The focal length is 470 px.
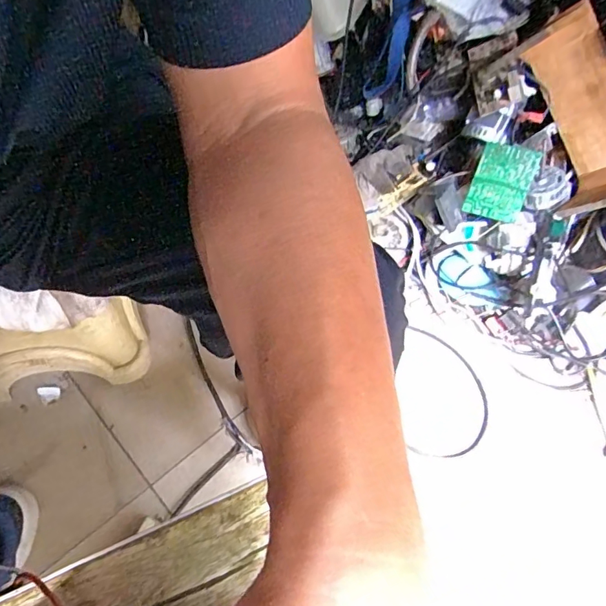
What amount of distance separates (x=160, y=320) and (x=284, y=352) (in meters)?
0.72

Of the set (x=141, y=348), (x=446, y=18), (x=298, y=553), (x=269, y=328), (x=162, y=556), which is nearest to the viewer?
(x=298, y=553)

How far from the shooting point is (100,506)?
68.0 cm

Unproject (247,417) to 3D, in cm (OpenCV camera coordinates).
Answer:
(-9.4, 19.2, 75.8)

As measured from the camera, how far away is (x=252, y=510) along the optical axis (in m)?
0.28

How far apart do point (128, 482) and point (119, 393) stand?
15.1cm

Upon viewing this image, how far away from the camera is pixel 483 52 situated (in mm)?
861

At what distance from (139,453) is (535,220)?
2.607 feet

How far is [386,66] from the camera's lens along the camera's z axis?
89.5cm

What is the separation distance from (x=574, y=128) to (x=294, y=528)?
96.0cm

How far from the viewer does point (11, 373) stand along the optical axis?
67.4 centimetres

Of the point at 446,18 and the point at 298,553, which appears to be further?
the point at 446,18

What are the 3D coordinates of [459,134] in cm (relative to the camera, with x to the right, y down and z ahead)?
(29.7, -31.8, 94.2)

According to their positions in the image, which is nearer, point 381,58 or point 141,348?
point 141,348

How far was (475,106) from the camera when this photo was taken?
86.4cm

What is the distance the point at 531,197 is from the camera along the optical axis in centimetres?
88.1

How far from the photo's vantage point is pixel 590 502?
0.80 meters

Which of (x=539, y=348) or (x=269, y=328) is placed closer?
(x=269, y=328)

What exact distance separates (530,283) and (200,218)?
0.73 meters

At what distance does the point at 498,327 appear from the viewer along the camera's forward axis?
0.88 m

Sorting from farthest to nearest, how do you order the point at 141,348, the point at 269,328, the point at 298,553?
the point at 141,348 → the point at 269,328 → the point at 298,553

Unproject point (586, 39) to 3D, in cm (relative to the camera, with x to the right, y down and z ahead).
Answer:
(44.2, -40.9, 79.1)

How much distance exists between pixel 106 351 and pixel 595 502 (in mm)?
852
